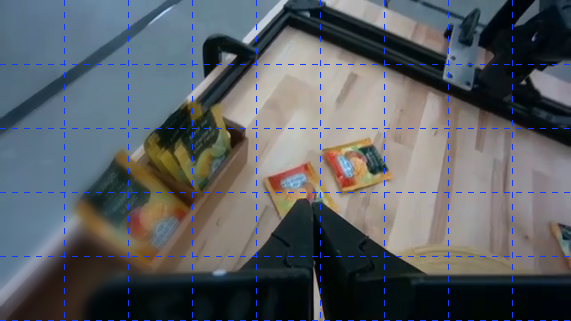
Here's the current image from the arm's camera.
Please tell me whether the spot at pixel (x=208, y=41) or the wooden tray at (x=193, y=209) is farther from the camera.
spot at pixel (x=208, y=41)
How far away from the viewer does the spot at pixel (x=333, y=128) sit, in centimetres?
40.7
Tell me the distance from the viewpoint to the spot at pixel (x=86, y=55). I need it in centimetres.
150.5
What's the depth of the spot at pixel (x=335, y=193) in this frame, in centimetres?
35.3
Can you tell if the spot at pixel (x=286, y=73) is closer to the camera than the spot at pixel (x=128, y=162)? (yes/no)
No.
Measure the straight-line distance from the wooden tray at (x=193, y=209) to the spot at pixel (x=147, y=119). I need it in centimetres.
125.6
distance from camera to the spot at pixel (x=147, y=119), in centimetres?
135.7
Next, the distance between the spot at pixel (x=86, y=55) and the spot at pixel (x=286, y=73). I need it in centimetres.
155.2
